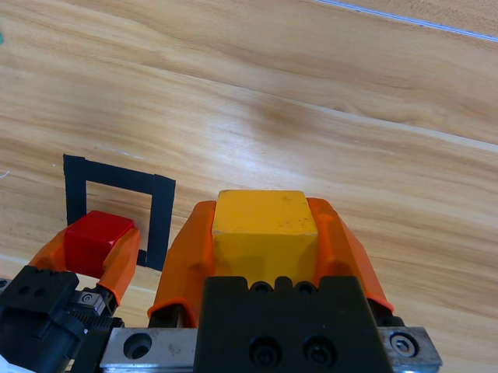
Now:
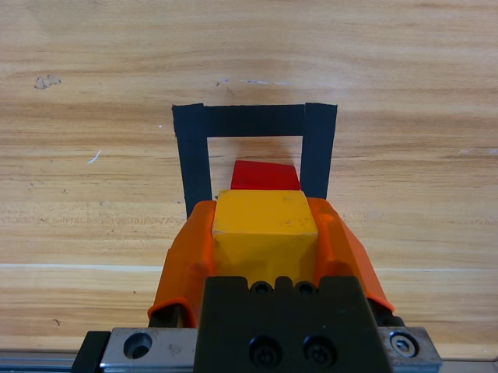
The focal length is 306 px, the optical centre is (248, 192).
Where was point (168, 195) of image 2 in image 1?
[55, 213]
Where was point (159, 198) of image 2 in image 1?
[48, 214]
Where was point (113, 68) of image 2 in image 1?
[24, 120]
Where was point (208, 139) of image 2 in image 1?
[87, 182]
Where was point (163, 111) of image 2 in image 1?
[57, 156]
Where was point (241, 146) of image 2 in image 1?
[109, 192]
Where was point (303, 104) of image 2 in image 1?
[153, 174]
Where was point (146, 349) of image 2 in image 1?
on the gripper
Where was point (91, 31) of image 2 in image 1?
[12, 93]
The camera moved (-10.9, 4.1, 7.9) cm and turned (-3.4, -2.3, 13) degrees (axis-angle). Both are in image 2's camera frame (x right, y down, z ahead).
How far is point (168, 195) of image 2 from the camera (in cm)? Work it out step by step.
Same point in image 1: (55, 213)
Lens distortion: small
Corrected for the turn = (55, 213) rotated by (3.4, 2.3, -13) degrees = (80, 235)
Shift in x = 80 - 168 = -88 px
Pixels from centre = 80 - 248 = -168 px
Depth = (focal length × move right - pixels from centre × move ahead) / shift = (306 × (-10.9) - (-168) × 7.9) / (-88) = (-3335.4 - (-1327.2)) / (-88) = -2008.2 / (-88) = 22.8 cm
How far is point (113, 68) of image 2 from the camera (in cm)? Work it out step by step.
Same point in image 1: (24, 120)
Lens distortion: small
Corrected for the turn = (24, 120) rotated by (3.4, 2.3, -13) degrees = (28, 153)
Shift in x = 28 - 113 = -85 px
Pixels from centre = 28 - 248 = -220 px
Depth = (focal length × move right - pixels from centre × move ahead) / shift = (306 × (-10.9) - (-220) × 7.9) / (-85) = (-3335.4 - (-1738)) / (-85) = -1597.4 / (-85) = 18.8 cm
